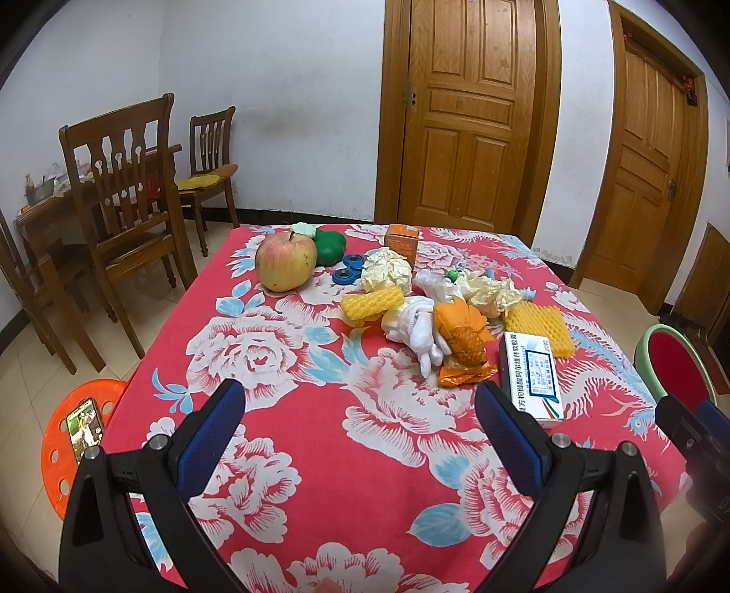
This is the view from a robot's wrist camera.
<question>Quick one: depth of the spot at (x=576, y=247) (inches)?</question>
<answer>51.7 inches.</answer>
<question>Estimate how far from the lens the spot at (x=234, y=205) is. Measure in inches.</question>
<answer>68.4 inches.</answer>
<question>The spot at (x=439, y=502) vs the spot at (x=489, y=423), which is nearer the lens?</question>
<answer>The spot at (x=489, y=423).</answer>
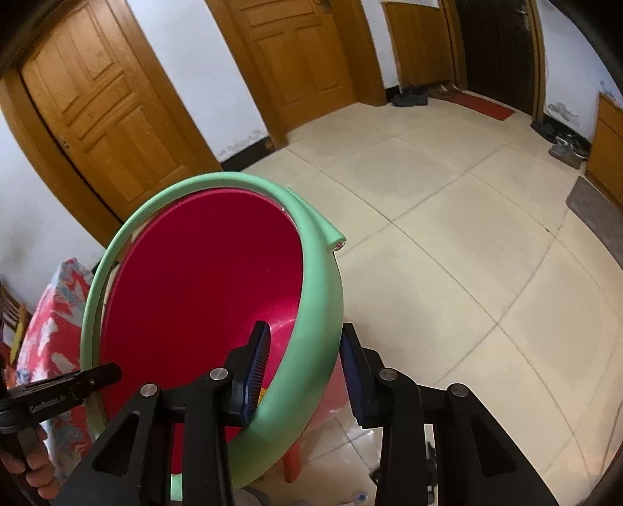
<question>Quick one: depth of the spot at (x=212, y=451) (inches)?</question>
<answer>1.7 inches.</answer>
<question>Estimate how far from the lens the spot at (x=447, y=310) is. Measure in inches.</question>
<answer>22.7 inches.</answer>
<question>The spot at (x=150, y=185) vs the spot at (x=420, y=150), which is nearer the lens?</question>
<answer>The spot at (x=420, y=150).</answer>
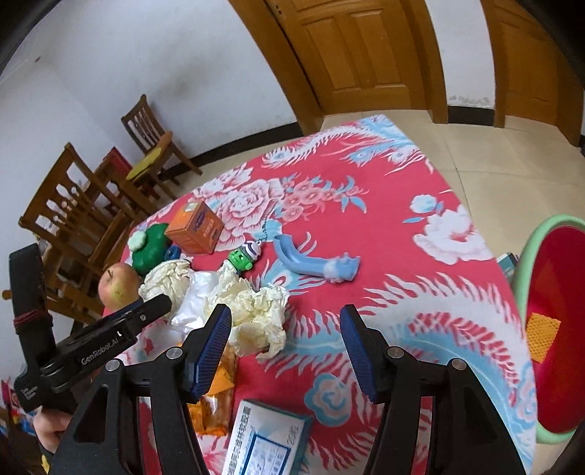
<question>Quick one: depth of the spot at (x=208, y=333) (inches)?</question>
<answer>3.5 inches.</answer>
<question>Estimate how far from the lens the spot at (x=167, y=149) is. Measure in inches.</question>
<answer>57.6 inches.</answer>
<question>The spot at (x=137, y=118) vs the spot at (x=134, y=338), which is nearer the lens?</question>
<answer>The spot at (x=134, y=338).</answer>
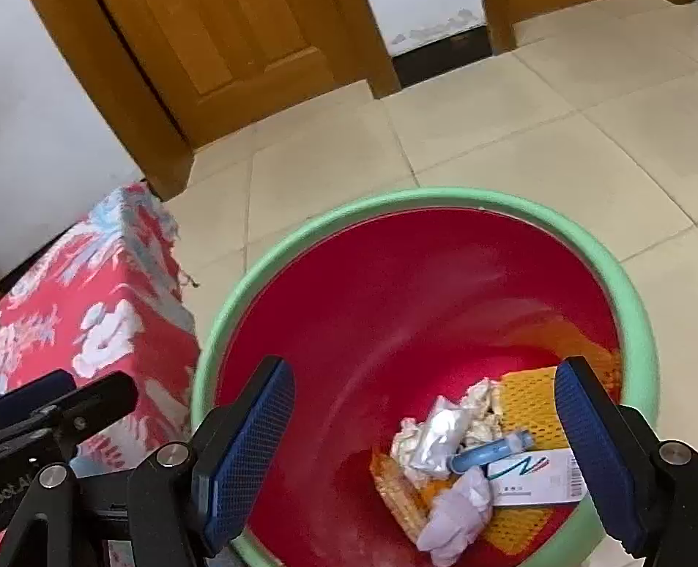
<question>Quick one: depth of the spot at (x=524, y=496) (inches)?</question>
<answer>12.7 inches.</answer>
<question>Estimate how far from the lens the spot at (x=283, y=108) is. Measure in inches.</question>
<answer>66.0 inches.</answer>
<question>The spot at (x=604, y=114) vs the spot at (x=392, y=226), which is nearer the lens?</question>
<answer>The spot at (x=392, y=226).</answer>
